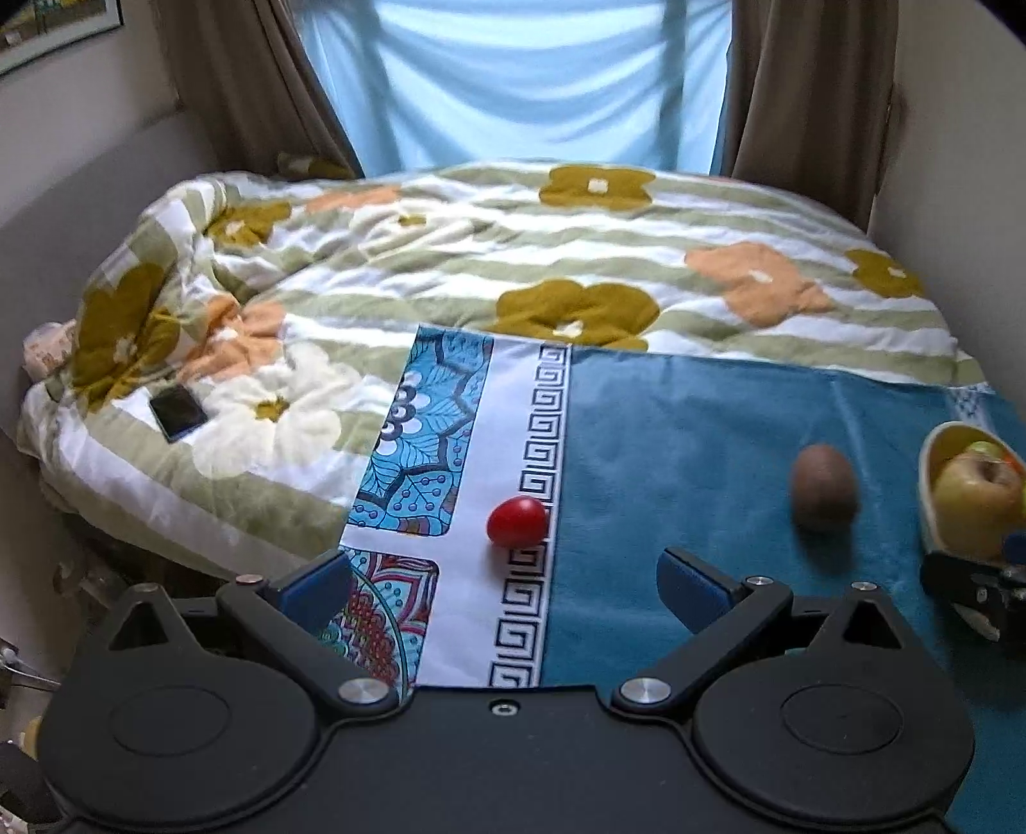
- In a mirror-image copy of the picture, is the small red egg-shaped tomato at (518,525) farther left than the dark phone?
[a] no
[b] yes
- [b] yes
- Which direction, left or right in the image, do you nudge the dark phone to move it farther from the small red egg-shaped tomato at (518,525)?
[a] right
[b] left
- [b] left
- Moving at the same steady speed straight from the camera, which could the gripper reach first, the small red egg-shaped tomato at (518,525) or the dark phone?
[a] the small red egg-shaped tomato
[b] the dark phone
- [a] the small red egg-shaped tomato
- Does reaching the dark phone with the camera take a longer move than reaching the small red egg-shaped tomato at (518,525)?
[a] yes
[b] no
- [a] yes
